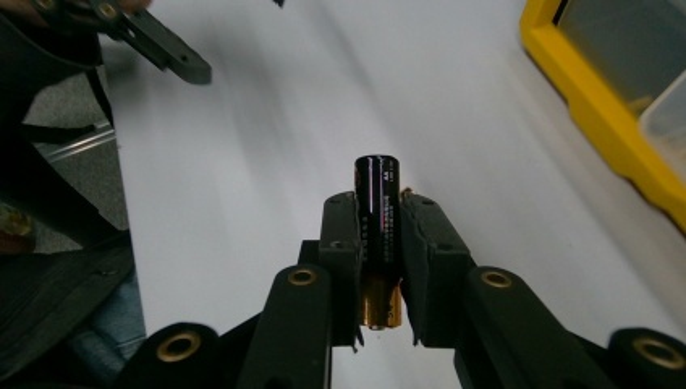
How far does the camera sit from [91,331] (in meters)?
0.299

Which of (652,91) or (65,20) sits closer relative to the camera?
(65,20)

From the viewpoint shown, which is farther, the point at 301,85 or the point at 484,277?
the point at 301,85

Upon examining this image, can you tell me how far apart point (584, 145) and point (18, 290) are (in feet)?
1.550

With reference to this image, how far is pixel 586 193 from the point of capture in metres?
0.219

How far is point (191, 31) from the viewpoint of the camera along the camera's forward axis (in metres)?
0.325

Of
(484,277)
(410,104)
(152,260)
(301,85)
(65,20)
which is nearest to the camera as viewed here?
(484,277)

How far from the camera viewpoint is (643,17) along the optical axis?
179mm

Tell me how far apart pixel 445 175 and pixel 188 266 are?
0.181m

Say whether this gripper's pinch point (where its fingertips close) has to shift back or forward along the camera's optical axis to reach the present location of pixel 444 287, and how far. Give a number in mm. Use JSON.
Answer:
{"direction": "back", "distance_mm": 41}

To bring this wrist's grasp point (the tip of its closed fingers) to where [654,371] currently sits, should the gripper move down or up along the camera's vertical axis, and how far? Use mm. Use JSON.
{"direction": "down", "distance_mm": 18}

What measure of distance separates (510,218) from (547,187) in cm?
3.3

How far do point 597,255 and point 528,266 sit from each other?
0.040 metres

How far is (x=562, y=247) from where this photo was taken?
0.208m

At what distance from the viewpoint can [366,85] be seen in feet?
0.907

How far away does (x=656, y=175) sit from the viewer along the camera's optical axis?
0.640ft

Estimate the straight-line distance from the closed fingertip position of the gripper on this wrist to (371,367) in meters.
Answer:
0.121

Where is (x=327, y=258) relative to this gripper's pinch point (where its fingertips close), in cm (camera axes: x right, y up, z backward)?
(-1.2, -0.6, 4.1)

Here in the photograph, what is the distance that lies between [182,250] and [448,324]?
0.210 m

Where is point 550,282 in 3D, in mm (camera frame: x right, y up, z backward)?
(119, -51, -201)

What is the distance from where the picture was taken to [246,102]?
0.284m

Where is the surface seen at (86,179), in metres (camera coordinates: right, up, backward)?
(-0.783, 0.047, -1.068)

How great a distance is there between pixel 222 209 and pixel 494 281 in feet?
0.699

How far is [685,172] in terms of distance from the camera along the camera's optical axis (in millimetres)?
187

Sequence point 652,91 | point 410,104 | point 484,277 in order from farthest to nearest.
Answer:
point 410,104 → point 652,91 → point 484,277

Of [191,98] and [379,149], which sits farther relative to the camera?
[191,98]

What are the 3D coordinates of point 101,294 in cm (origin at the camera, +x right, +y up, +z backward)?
(-21.0, -8.7, -30.3)
